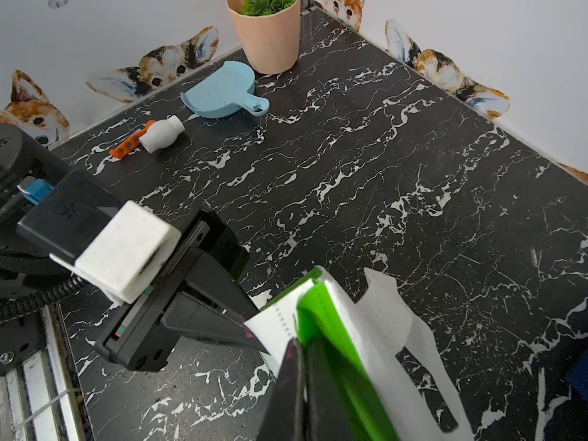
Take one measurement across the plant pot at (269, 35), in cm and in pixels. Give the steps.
Real span ~ 12.0 cm
Opposite edges: (233, 25), (300, 25)
Span in pixels = 300 - 233 = 67 px
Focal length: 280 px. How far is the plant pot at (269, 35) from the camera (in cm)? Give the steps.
Distance from the camera = focal length * real span / span in pixels = 280 * 12.0 / 67 = 50.1 cm
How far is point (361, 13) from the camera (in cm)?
62.2
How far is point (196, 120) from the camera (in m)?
0.53
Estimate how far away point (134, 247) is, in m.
0.11
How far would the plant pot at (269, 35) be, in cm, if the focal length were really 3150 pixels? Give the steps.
Distance from the camera = focal length * real span / span in pixels = 3150 * 12.0 / 67 = 564.2 cm
